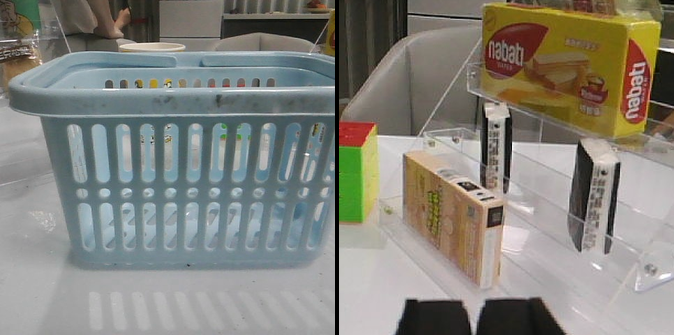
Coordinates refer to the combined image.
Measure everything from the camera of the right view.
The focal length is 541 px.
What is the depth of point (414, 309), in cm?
10.8
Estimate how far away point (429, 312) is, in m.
0.107
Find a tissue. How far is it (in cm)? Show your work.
Position in the image: (596, 194)
Opposite edges: (587, 250), (599, 140)
Size in the image = √((599 - 587)² + (250 - 140)²) = 111 px
Physical size ≈ 8.2 cm
Distance = focal length × physical size / size in the image = 541 × 8.2 / 111 = 40.0 cm
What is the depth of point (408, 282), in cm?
50.4
